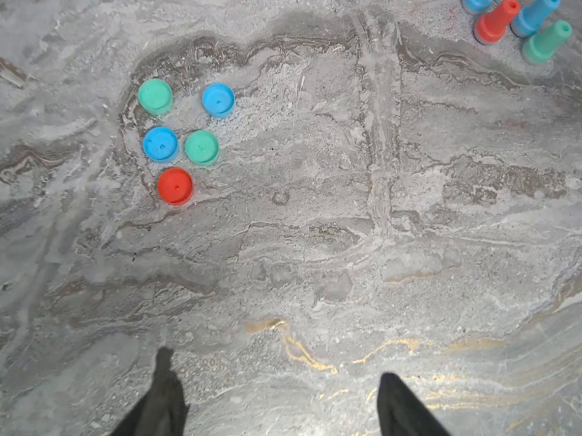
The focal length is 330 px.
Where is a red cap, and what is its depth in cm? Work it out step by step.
Position in the image: (176, 186)
Opposite edges: (157, 187), (194, 187)
Size in pixels = 194 - 157 = 37 px
True size ~ 2.7 cm
Depth = focal length * true size / size in pixels = 330 * 2.7 / 37 = 24.1 cm
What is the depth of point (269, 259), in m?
0.254
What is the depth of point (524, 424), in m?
0.248
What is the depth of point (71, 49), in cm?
27.4
